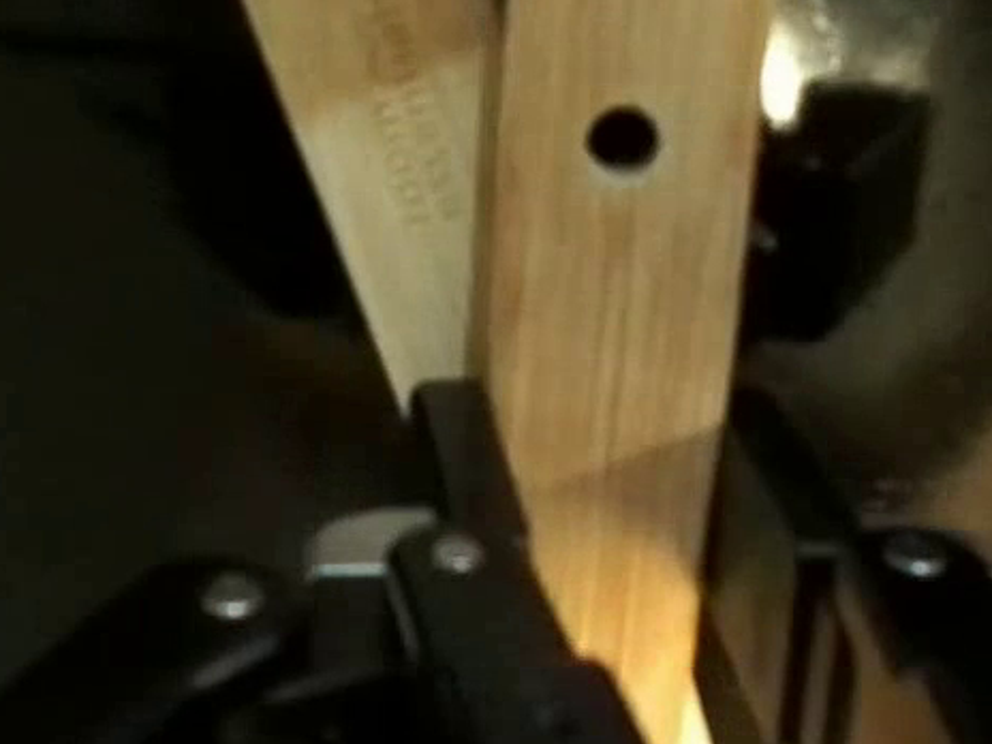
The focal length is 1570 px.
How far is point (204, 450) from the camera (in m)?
0.191
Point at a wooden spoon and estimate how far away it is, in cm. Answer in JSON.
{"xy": [627, 276], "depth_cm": 15.5}
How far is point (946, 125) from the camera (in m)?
0.173
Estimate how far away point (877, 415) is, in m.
0.187
